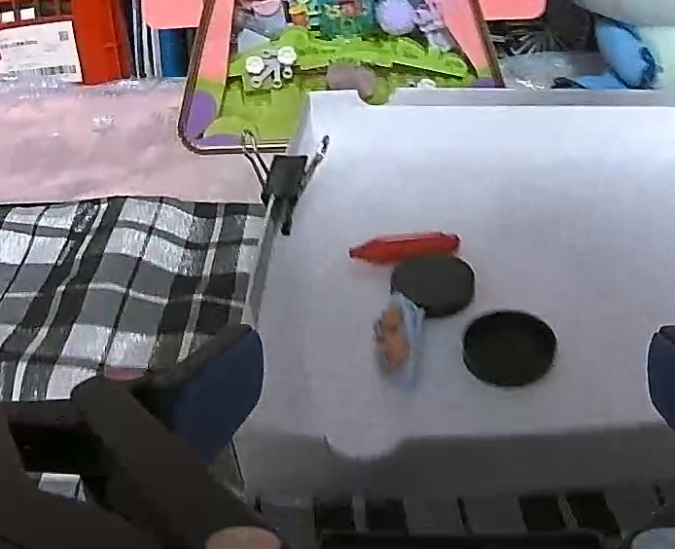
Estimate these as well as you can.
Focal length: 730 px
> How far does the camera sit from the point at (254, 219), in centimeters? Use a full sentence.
From the lens, the point at (254, 219) is about 33.0 centimeters away.
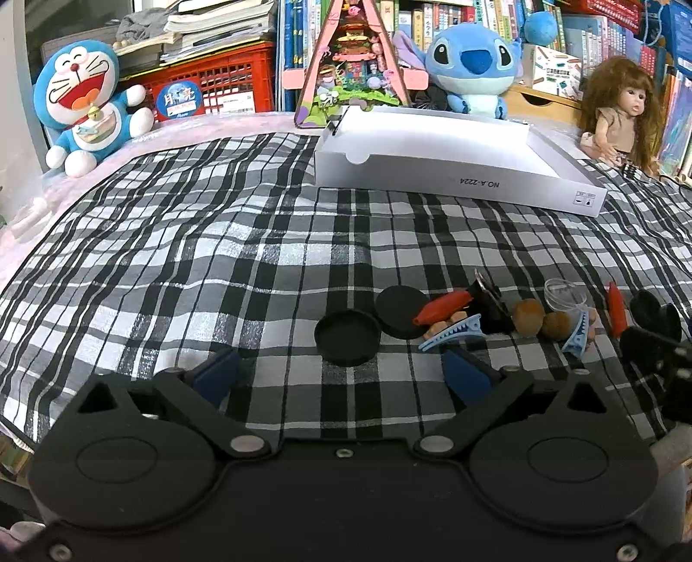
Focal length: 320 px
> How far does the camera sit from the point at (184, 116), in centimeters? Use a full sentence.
From the lens, the point at (184, 116) is about 52.1 centimeters away.
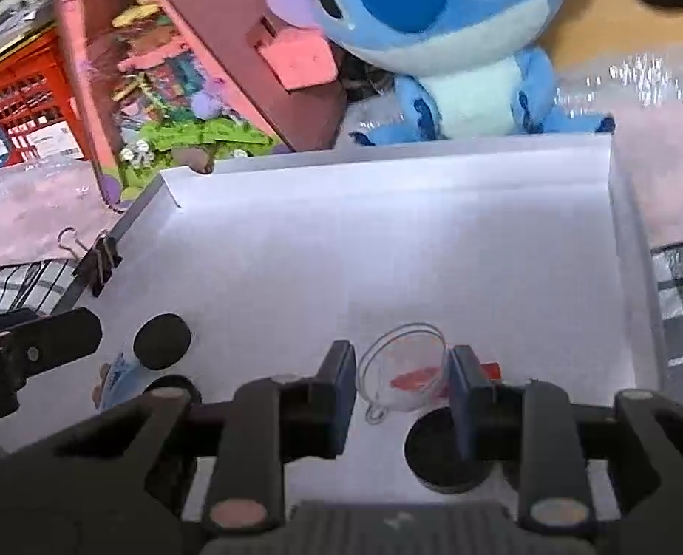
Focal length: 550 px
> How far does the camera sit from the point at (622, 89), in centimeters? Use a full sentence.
From the lens, the point at (622, 89) is about 32.5 centimeters away.
